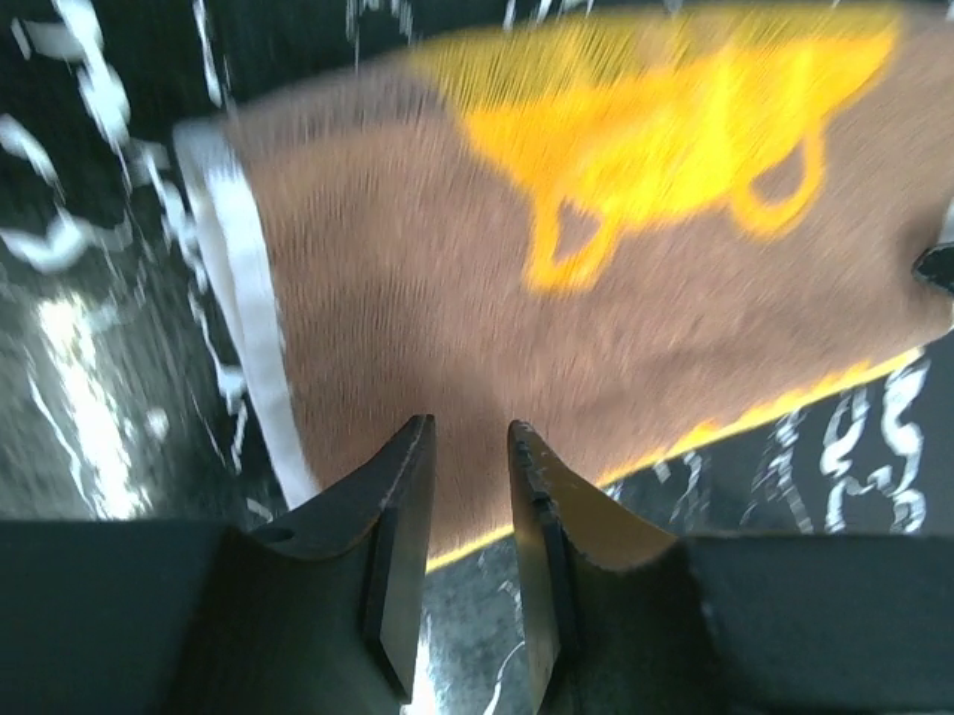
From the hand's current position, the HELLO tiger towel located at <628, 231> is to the right.
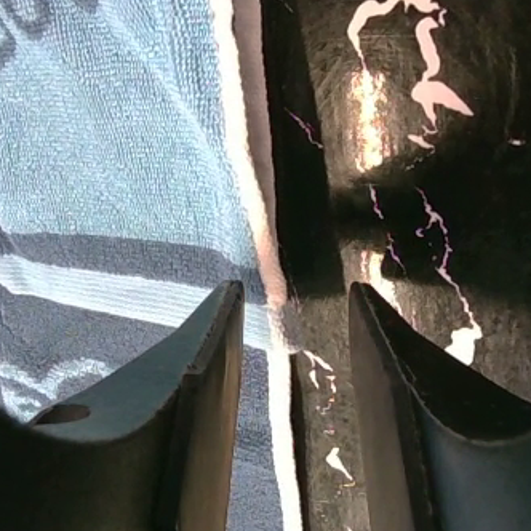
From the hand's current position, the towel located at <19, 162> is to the left.
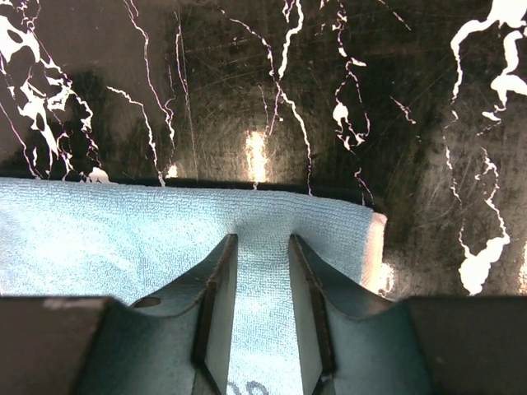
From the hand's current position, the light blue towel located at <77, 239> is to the left.
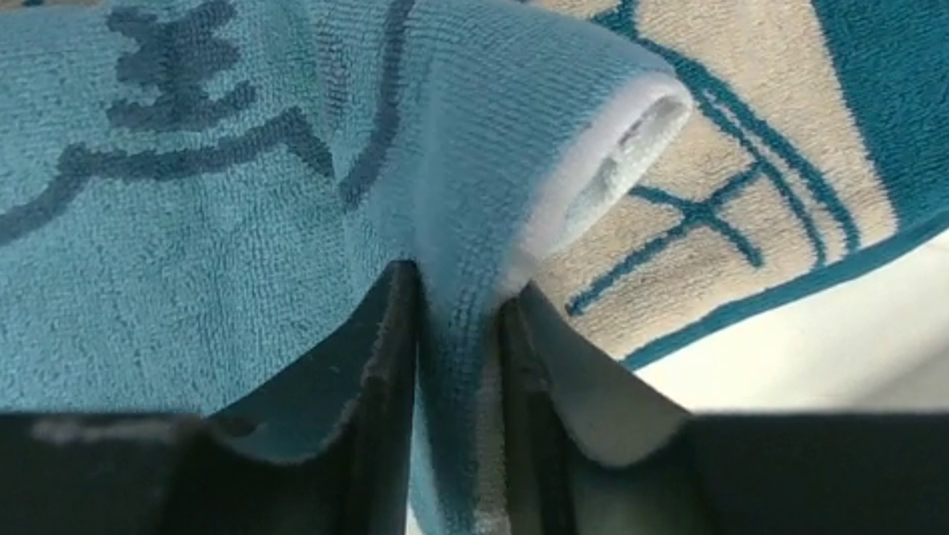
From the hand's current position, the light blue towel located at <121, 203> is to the left.
